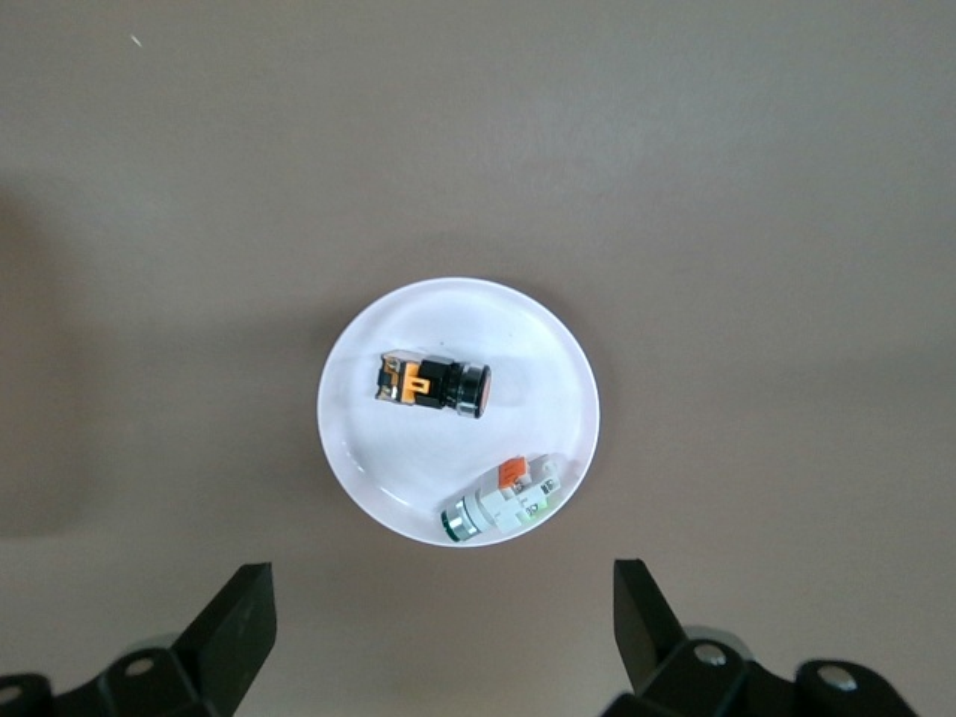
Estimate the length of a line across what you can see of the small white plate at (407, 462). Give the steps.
True span ≈ 18.5 cm
Opposite edges: (318, 412), (598, 412)
Span in the image = 598 - 318 = 280 px
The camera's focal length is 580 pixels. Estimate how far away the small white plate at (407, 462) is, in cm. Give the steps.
Depth = focal length * true span / span in the image = 580 * 18.5 / 280 = 38.3 cm
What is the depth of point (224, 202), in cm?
37.0
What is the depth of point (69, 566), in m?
0.436
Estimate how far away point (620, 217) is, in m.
0.363
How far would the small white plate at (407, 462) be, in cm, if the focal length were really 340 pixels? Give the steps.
Depth = focal length * true span / span in the image = 340 * 18.5 / 280 = 22.5 cm
